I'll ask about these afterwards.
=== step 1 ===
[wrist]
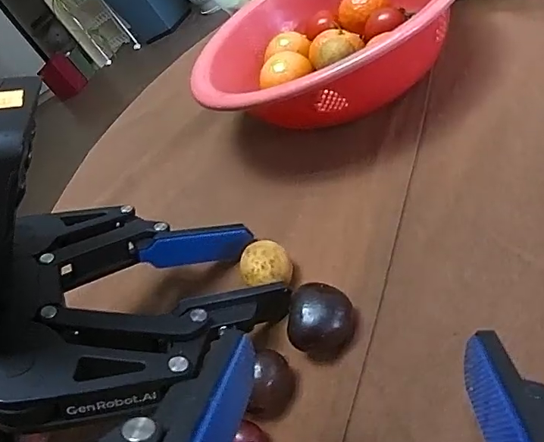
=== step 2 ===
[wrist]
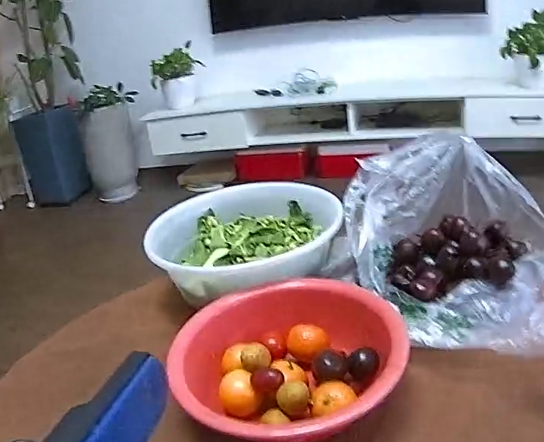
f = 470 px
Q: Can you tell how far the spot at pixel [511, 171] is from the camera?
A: 201.3 cm
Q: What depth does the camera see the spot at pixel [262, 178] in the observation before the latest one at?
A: 29.0 cm
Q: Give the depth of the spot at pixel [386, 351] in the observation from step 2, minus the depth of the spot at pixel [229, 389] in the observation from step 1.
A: 25.8 cm
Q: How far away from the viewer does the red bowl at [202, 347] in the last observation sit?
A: 40.0 cm
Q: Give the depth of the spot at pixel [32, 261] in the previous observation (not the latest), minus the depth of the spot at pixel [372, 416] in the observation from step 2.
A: -15.7 cm
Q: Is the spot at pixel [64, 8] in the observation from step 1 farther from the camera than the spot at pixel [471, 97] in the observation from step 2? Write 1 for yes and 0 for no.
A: 1
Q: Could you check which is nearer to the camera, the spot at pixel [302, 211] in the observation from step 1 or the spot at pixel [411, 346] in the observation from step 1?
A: the spot at pixel [411, 346] in the observation from step 1
